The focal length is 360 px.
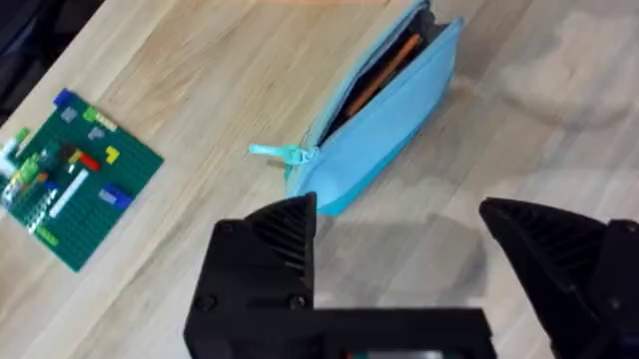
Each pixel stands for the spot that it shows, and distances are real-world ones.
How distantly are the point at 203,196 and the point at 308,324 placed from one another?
34.0 centimetres

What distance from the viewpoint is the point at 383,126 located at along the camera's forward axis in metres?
0.334

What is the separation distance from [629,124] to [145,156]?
1.723ft

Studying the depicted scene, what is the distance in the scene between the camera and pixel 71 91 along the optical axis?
1.511 feet

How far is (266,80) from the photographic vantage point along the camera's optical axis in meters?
0.432

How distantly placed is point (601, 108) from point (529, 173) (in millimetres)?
104

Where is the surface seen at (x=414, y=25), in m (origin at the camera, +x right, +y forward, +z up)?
(0.101, 0.374, 0.162)

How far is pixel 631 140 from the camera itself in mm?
370

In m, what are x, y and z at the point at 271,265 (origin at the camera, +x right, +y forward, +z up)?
(-0.015, 0.122, -0.028)

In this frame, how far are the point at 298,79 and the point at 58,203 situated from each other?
314 millimetres

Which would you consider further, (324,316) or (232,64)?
(232,64)

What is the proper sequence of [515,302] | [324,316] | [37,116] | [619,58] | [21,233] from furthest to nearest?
[37,116] > [21,233] > [619,58] > [515,302] > [324,316]

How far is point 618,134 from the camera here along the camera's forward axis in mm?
373

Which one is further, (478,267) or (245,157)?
(245,157)

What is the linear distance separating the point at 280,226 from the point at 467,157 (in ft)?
0.981

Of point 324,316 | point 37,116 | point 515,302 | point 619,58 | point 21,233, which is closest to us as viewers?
point 324,316

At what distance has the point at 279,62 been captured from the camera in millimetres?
435

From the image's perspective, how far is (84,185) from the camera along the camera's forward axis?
42.4 centimetres

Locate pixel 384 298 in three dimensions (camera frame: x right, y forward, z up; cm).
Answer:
(6.9, 36.7, -11.6)

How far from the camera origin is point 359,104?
0.368 m

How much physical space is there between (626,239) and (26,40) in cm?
146.9

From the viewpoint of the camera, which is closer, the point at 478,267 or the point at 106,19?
the point at 478,267

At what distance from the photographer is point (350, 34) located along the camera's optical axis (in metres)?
0.432
